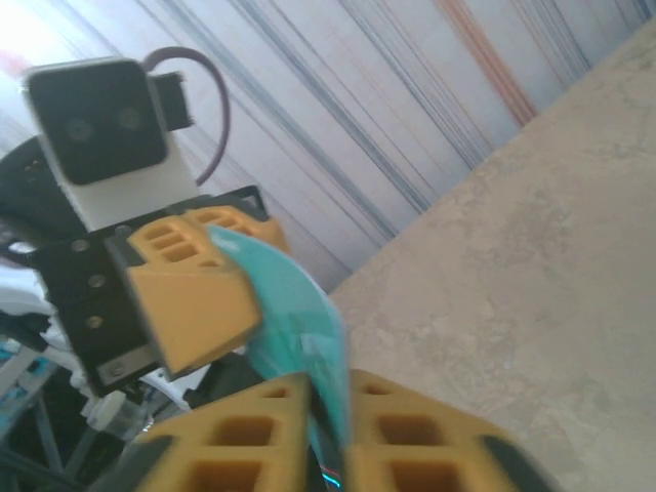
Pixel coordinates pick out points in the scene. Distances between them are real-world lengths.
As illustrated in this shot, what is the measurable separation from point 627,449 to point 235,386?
325 mm

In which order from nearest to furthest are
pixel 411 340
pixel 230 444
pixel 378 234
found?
pixel 230 444 < pixel 411 340 < pixel 378 234

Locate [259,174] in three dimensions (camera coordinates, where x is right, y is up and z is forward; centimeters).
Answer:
(-11.0, 11.5, 67.6)

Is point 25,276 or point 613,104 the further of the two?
point 613,104

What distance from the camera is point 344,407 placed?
0.229 feet

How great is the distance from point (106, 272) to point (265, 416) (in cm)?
12.0

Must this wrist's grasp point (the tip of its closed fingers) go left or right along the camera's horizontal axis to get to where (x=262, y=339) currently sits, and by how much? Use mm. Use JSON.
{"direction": "left", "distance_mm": 19}

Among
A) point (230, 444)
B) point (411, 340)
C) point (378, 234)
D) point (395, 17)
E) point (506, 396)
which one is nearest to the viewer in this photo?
point (230, 444)

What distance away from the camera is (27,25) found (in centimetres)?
56.5

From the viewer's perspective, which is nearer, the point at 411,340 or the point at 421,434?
the point at 421,434

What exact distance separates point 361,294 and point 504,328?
26.6 cm

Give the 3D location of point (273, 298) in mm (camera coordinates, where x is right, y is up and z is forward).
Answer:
(-14, -14, 104)

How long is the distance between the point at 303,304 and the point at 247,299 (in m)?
0.026

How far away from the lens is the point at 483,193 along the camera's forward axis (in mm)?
575

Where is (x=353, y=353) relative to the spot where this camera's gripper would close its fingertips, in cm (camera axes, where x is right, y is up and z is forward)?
(3.6, -11.2, 44.5)

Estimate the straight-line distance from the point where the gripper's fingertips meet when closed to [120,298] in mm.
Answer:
111

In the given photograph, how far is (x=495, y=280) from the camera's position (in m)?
0.442

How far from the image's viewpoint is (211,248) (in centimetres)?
12.6

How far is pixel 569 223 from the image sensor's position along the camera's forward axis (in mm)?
420

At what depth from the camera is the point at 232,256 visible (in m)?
0.118

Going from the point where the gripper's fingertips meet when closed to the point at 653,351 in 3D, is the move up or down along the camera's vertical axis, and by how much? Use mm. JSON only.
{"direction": "down", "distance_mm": 43}

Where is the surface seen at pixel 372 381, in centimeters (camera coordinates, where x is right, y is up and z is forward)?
(1.0, -2.9, 8.4)

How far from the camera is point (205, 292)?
0.112m

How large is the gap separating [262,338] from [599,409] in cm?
28.6

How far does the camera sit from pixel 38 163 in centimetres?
21.0

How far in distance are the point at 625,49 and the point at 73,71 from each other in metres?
0.691
